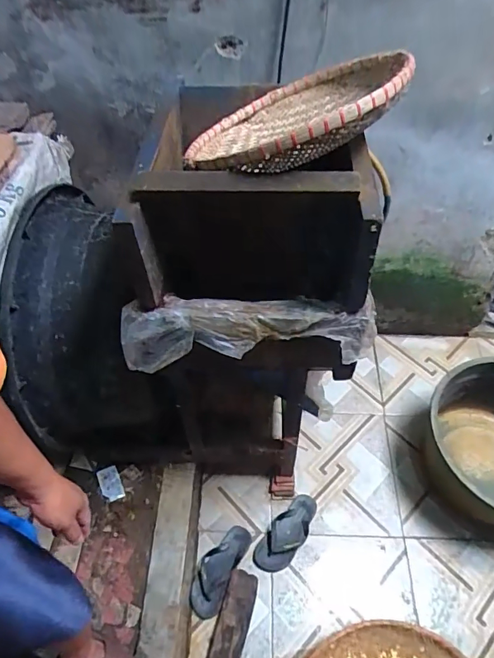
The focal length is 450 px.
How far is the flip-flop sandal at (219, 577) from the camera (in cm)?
130.1
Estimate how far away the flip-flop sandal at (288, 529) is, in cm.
135.2
